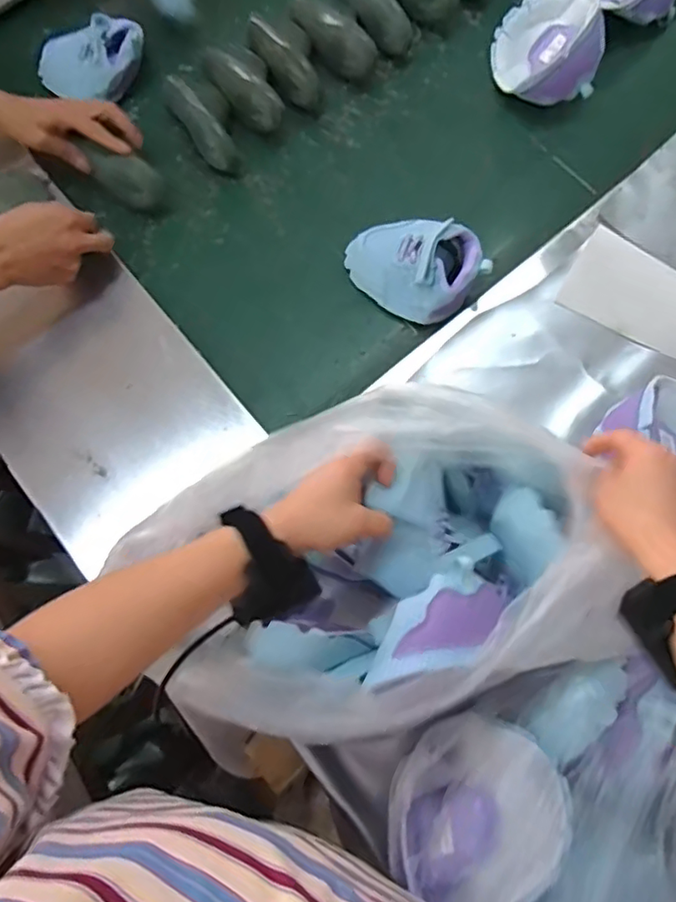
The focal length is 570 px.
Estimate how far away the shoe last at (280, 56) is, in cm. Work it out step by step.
Opposite edges: (251, 13), (316, 111)
Actual size ≈ 16.2 cm
Size in the image = √((316 - 251)² + (111 - 13)²) = 118 px
Distance from the camera = focal length × actual size / size in the image = 570 × 16.2 / 118 = 78.3 cm
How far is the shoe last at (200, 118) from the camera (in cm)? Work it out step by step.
Opposite edges: (166, 76), (234, 173)
Actual size ≈ 15.8 cm
Size in the image = √((234 - 166)² + (173 - 76)²) = 118 px
Distance from the camera = focal length × actual size / size in the image = 570 × 15.8 / 118 = 76.3 cm
